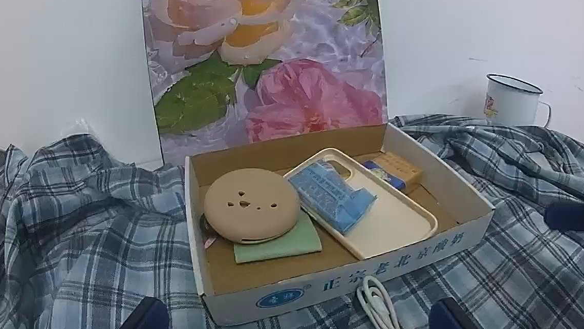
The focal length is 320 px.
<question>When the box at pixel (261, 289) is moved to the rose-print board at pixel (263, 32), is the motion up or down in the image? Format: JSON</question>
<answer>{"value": "up"}</answer>
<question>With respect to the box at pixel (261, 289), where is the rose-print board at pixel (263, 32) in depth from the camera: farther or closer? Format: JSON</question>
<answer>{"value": "farther"}</answer>
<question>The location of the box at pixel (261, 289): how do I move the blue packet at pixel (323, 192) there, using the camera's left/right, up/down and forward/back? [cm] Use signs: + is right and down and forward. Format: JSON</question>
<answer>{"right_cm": -4.3, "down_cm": 6.1, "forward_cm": -8.1}</answer>
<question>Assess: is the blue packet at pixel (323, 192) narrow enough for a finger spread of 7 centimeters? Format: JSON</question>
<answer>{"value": true}</answer>
